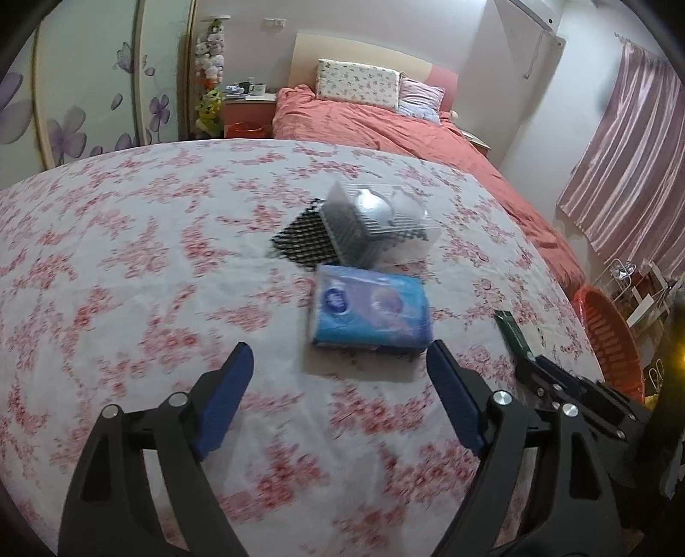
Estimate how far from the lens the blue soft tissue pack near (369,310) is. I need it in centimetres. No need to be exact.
15
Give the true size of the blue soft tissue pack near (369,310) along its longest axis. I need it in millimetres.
73
